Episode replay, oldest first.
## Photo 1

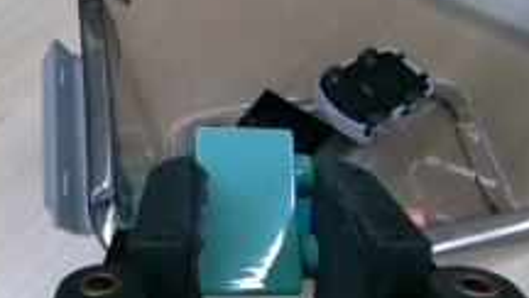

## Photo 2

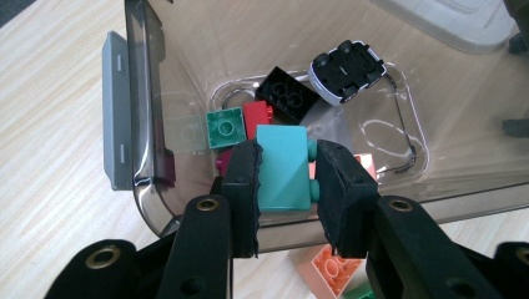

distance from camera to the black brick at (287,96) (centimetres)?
Around 24.0 cm.
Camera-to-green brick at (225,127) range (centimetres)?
Around 23.3 cm.
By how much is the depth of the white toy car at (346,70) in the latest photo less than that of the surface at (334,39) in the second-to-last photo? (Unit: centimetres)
15.6 cm.
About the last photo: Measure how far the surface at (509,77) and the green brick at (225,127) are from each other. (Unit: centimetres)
Around 29.4 cm.
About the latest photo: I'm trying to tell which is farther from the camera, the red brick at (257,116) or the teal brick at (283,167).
The red brick.
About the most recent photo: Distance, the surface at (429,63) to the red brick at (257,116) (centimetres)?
Around 19.5 cm.
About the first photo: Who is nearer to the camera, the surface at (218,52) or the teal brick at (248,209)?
The teal brick at (248,209).
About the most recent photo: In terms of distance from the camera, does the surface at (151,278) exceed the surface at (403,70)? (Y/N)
N.
